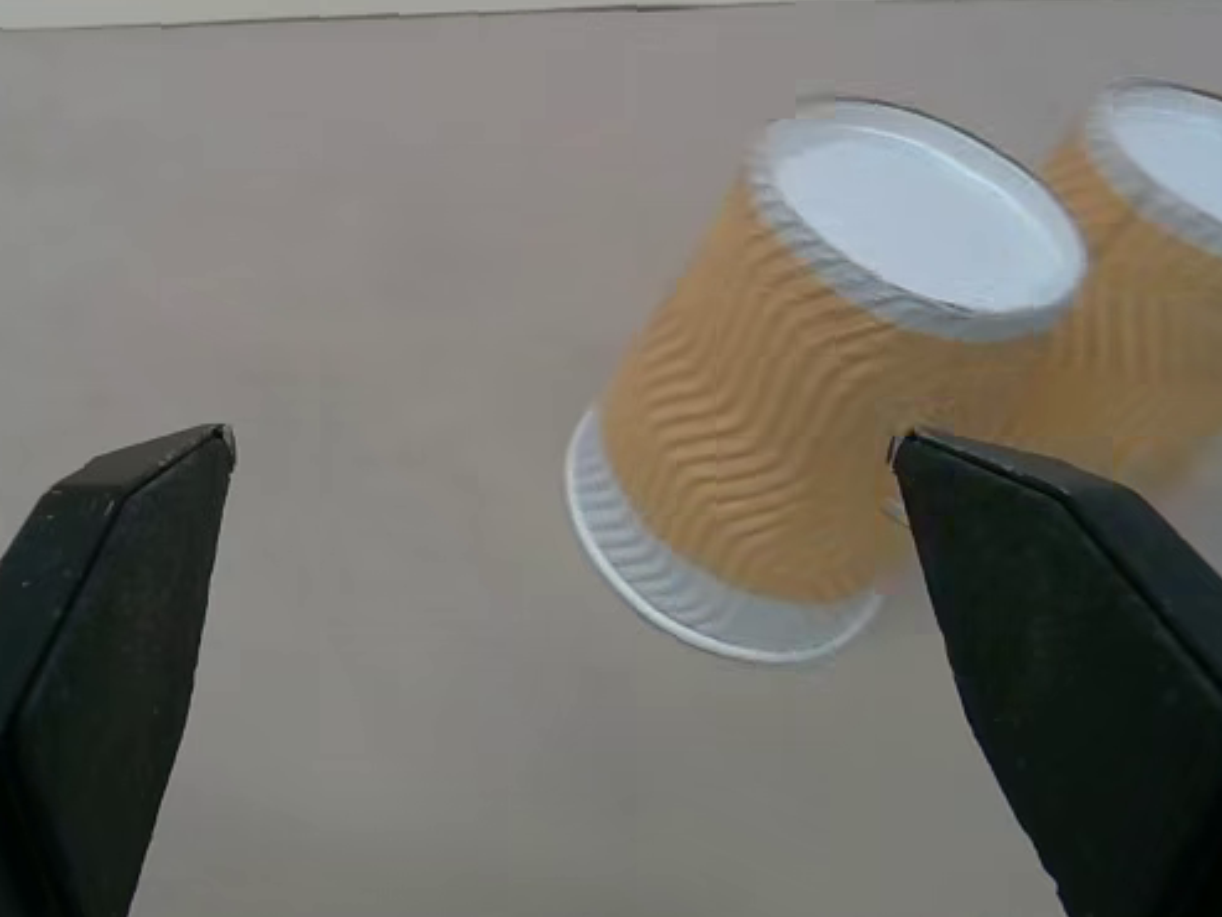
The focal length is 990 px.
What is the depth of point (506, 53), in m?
0.327
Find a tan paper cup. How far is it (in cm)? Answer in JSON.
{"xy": [883, 273], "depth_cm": 14.3}
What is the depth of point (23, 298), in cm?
21.9
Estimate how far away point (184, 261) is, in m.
0.235
